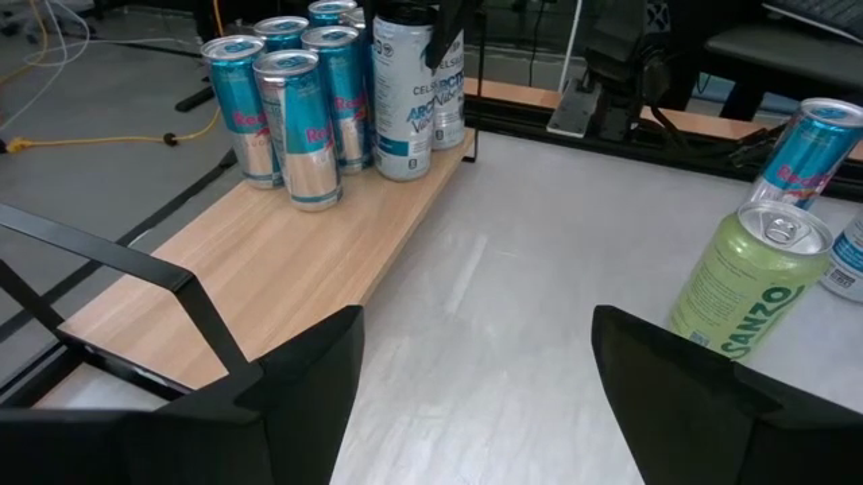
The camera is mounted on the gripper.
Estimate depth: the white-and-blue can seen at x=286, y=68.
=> Its depth is about 0.339m.
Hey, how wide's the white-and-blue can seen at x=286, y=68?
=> Around 0.048m, I'd say.
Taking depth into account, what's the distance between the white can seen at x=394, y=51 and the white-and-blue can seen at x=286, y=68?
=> approx 0.087m
